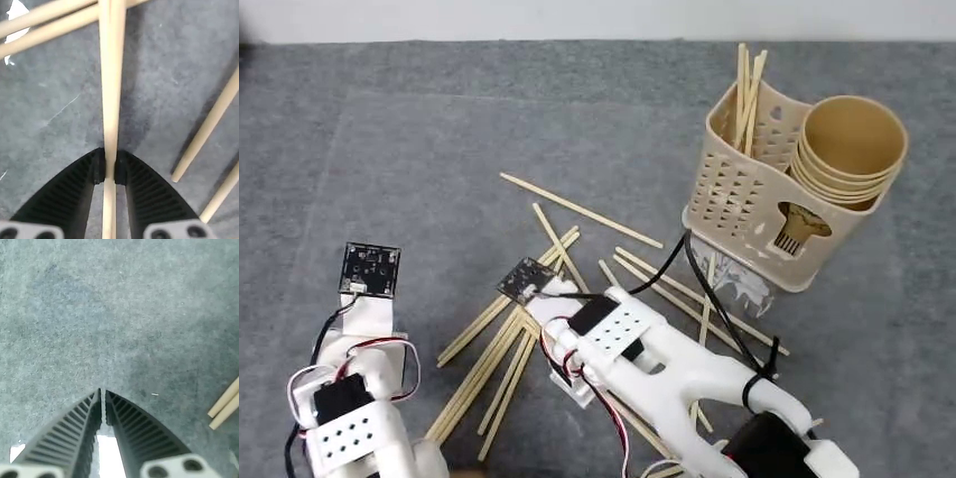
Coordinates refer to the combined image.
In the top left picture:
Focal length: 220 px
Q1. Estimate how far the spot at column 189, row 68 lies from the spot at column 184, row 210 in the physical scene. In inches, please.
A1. The spot at column 184, row 210 and the spot at column 189, row 68 sit about 2.5 inches from each other.

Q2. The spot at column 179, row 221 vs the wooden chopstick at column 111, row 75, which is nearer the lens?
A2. Between the spot at column 179, row 221 and the wooden chopstick at column 111, row 75, the one more in the foreground is the spot at column 179, row 221.

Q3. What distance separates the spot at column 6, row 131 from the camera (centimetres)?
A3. The spot at column 6, row 131 appears at a camera distance of 12.2 centimetres.

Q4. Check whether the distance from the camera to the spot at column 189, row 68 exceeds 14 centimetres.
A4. no

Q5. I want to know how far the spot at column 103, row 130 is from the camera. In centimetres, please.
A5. The spot at column 103, row 130 sits 11.8 centimetres from the camera.

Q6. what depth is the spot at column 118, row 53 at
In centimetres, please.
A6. The spot at column 118, row 53 lies at roughly 9.9 centimetres from the camera.

